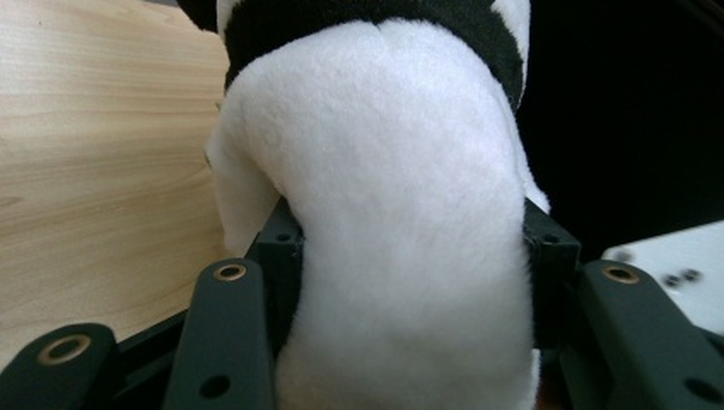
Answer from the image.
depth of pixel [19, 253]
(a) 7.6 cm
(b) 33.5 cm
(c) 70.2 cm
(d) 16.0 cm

d

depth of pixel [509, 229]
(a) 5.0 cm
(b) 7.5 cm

b

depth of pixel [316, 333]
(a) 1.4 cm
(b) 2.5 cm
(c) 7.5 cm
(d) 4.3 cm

c

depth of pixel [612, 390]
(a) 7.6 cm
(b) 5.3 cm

b

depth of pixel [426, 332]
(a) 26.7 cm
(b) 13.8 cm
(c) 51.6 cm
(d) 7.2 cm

d

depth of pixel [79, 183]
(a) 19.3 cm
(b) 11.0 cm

a

